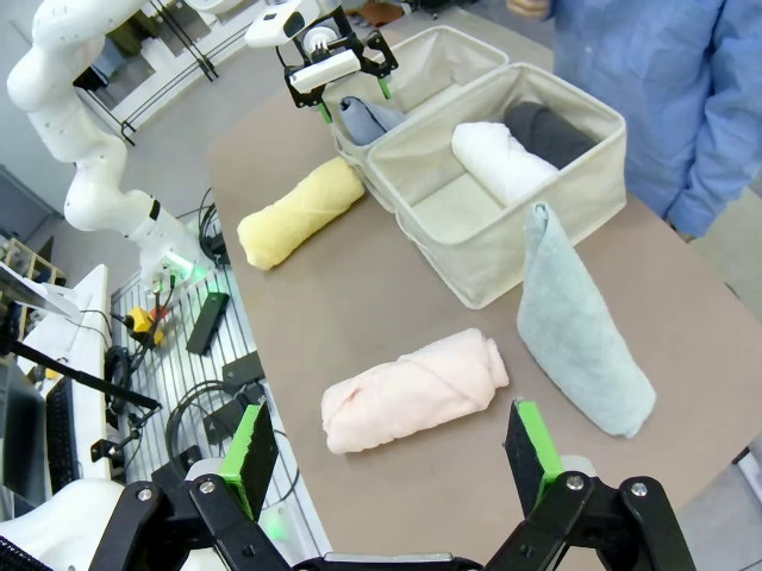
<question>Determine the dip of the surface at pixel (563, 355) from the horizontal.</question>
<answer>72°</answer>
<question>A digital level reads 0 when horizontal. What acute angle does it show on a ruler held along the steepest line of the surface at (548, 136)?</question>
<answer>18°</answer>
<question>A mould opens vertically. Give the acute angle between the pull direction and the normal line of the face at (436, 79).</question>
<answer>85°</answer>
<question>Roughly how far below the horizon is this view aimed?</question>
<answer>53°</answer>
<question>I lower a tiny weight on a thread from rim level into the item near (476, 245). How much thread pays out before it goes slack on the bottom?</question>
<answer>138 mm</answer>
